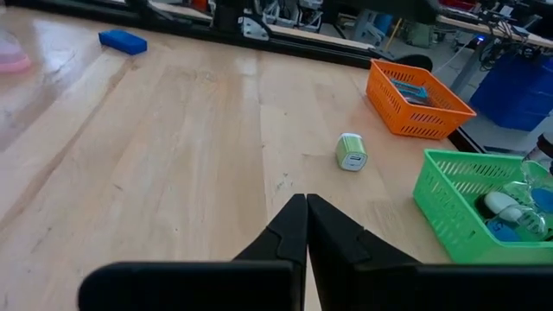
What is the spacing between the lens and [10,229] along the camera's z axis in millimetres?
199

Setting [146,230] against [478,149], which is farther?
[478,149]

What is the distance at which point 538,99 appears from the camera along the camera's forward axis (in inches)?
95.78

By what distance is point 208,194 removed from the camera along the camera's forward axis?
0.260 metres

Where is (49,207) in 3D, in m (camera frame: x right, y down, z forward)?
(-0.179, 0.040, 0.218)

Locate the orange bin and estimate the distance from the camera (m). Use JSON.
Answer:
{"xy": [417, 95], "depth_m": 0.464}

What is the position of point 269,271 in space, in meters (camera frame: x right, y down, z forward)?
(-0.001, 0.014, 0.035)

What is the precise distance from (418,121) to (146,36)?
1.573 ft

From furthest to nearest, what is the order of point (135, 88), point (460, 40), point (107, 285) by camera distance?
point (460, 40) → point (135, 88) → point (107, 285)

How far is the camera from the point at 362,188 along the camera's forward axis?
0.310 meters

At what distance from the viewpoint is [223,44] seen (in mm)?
550

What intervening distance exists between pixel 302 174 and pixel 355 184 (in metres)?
0.061

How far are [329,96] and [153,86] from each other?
27.2 centimetres

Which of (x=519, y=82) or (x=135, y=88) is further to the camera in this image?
(x=519, y=82)

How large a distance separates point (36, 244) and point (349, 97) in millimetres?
442

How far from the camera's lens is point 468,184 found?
0.317 m

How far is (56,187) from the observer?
233mm

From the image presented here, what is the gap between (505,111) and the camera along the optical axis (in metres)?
2.573
